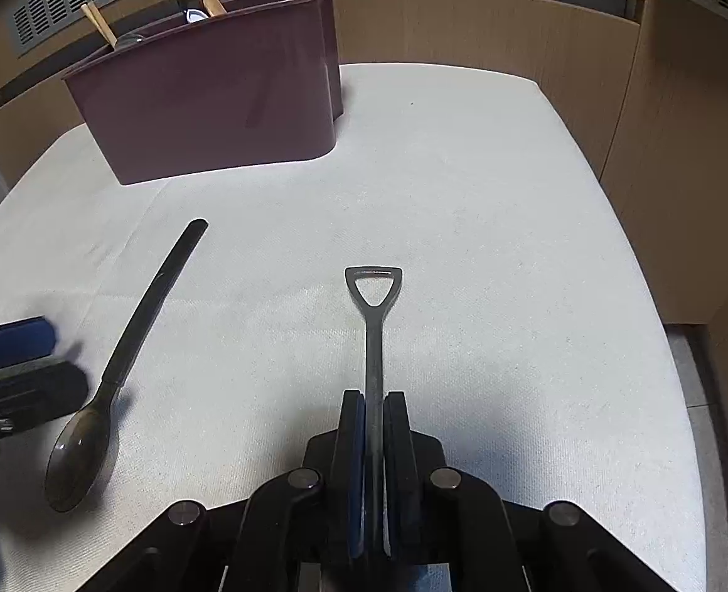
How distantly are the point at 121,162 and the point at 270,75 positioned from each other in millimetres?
137

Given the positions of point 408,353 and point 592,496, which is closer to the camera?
point 592,496

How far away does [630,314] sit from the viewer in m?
0.14

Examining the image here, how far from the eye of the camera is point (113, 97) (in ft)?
0.61

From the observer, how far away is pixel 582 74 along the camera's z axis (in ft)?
0.96

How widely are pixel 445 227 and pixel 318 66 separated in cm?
11.5

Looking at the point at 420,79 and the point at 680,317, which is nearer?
the point at 420,79

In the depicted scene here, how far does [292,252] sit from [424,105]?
0.567 feet

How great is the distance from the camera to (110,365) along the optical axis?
14.7 centimetres

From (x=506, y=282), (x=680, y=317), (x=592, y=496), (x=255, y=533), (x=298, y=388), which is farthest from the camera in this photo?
(x=680, y=317)

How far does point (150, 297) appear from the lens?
171mm

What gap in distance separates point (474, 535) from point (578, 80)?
402mm

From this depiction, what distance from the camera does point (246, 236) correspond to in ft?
0.63

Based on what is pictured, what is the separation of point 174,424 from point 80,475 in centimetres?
5.3

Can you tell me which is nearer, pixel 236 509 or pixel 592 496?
pixel 236 509

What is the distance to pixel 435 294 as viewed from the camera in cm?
15.7

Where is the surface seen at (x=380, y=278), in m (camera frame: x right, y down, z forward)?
(0.007, -0.007, 0.165)

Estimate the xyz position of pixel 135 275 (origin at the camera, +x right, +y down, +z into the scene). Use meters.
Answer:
(-0.123, -0.011, 0.183)

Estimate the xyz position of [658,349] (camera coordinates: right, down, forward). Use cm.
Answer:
(12.5, 2.2, 12.9)

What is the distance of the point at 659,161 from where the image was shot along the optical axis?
13.44 inches

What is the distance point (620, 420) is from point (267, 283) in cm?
15.7

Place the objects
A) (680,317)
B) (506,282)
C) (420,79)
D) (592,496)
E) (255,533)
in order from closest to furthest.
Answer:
(255,533) → (592,496) → (506,282) → (420,79) → (680,317)

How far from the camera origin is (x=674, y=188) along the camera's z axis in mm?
362
